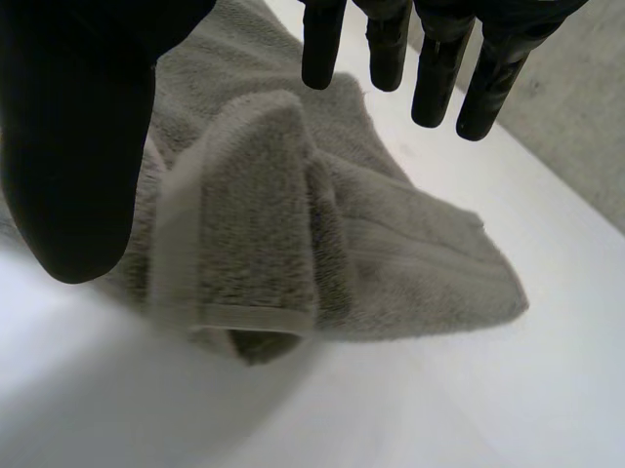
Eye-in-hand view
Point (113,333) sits 0.158 meters from the camera.
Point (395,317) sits 0.229 meters from the camera.
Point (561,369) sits 0.288 meters from the camera.
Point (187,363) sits 0.164 meters from the camera.
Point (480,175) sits 0.464 meters from the camera.
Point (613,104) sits 0.548 meters from the camera.
